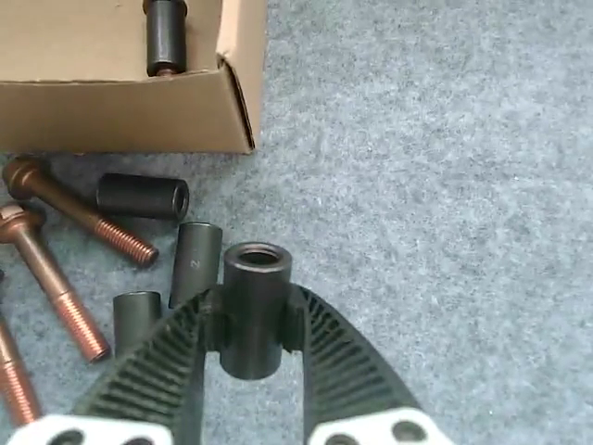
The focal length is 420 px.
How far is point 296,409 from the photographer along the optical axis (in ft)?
0.526

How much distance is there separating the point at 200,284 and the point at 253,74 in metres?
0.088

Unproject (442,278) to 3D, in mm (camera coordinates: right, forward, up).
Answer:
(58, 174, -23)

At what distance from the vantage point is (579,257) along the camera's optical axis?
17.4 centimetres

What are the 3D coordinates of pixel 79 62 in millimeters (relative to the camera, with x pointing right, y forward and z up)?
(-111, 208, 80)

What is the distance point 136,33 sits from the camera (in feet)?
0.698

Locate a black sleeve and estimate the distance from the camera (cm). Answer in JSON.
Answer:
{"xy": [251, 273], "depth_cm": 10.8}

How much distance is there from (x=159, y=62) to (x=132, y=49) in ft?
0.114

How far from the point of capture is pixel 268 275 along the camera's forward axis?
109 millimetres

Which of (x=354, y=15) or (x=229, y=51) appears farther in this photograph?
(x=354, y=15)

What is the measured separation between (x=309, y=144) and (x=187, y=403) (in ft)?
0.441

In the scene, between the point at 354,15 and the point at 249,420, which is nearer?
the point at 249,420

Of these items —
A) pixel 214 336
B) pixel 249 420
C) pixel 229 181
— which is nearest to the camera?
pixel 214 336

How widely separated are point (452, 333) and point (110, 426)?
0.436 feet

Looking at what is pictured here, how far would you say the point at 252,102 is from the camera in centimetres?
17.2

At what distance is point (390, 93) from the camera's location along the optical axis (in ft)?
0.657

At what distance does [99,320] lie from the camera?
0.569 feet

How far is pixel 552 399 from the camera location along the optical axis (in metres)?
0.159
